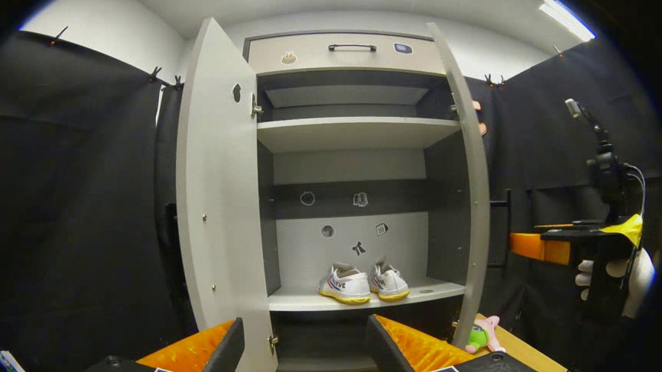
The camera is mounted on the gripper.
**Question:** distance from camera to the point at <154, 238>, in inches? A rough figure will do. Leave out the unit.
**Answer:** 31

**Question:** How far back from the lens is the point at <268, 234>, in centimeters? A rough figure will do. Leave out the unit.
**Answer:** 60

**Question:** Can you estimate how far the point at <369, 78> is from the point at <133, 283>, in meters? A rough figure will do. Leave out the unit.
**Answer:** 1.12

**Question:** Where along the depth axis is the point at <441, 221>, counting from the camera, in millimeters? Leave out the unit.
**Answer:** 646

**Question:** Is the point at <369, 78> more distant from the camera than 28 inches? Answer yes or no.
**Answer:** No.

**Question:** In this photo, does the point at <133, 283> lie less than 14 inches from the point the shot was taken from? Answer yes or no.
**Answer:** No.

